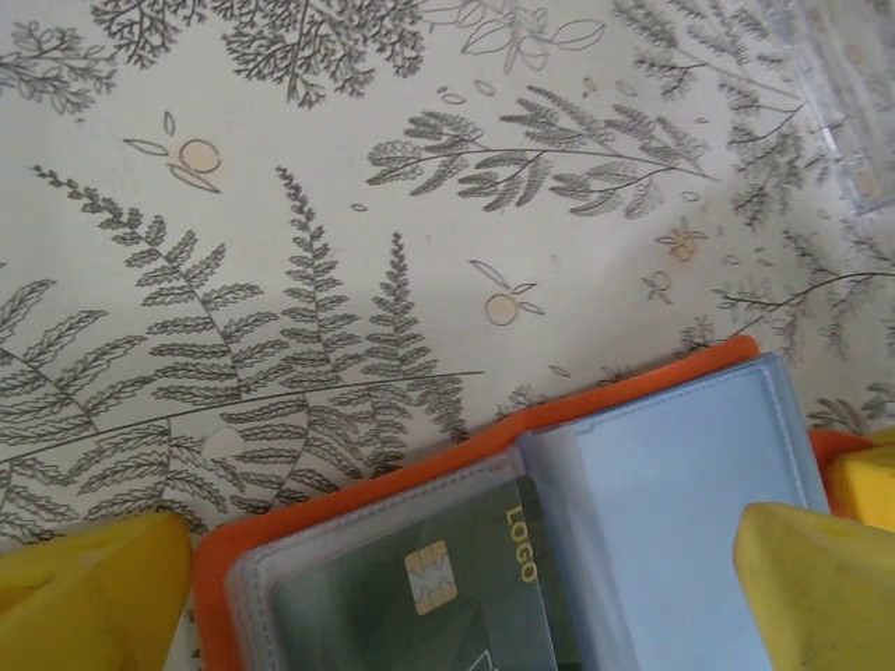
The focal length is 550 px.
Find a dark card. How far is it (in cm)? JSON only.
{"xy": [448, 587], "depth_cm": 9.9}
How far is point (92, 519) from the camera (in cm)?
9.5
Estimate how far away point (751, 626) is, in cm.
13.0
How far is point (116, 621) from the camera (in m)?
0.076
